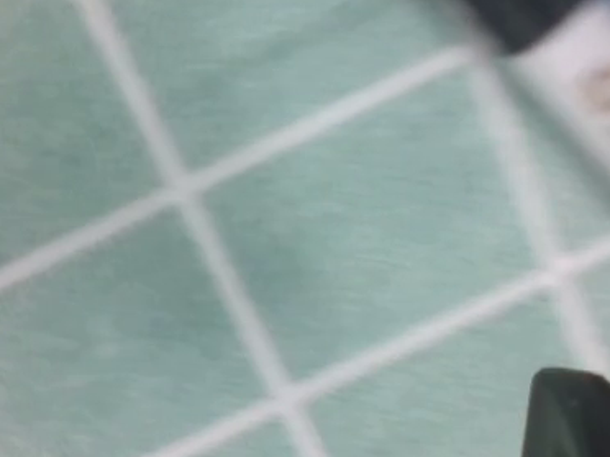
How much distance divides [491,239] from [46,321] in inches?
2.78

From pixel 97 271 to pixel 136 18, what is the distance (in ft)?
0.127

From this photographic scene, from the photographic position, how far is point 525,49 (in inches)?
5.59

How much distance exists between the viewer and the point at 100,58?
0.144 meters

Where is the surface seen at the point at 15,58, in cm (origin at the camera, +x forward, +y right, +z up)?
(14.3, -4.2, 2.5)

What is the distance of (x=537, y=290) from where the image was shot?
0.162 metres

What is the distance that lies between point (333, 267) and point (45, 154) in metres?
0.048

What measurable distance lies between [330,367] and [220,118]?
44 millimetres

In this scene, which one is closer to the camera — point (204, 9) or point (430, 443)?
point (204, 9)

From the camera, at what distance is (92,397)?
0.515ft

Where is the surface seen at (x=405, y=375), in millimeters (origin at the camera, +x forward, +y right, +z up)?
(163, 16, -24)

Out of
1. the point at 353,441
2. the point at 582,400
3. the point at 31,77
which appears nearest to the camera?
the point at 582,400

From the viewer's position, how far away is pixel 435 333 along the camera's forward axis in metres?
0.162

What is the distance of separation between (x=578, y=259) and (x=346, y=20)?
53 millimetres

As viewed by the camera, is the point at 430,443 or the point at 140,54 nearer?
the point at 140,54

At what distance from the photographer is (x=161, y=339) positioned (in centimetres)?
15.6

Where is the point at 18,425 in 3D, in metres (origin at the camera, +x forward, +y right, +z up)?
(0.156, -0.045, -0.031)

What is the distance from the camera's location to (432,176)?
155mm

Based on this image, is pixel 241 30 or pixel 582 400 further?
pixel 241 30

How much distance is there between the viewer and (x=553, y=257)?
0.529 feet

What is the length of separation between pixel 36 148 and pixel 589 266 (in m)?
0.088

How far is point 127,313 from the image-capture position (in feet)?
0.506

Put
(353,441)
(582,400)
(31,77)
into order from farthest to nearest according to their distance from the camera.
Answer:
(353,441) > (31,77) > (582,400)
